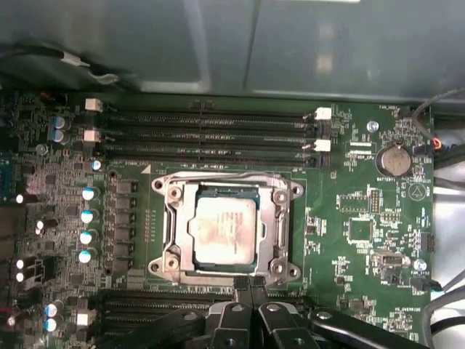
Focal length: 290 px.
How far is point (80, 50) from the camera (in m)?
0.148
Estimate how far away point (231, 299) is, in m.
0.193
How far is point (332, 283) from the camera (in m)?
0.196
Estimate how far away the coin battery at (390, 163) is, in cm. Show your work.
Real span ≈ 2.3 cm
Endpoints: (379, 171), (408, 152)
Span in pixels = √((408 − 379)² + (171 − 152)²) = 35 px
Distance from the camera = focal length × real span / span in pixels = 290 × 2.3 / 35 = 19.1 cm
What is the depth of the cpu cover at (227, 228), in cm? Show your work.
Real span ≈ 8.3 cm
Endpoints: (164, 225), (288, 231)
Span in pixels = √((288 − 164)² + (231 − 225)²) = 124 px
Distance from the camera = focal length × real span / span in pixels = 290 × 8.3 / 124 = 19.4 cm
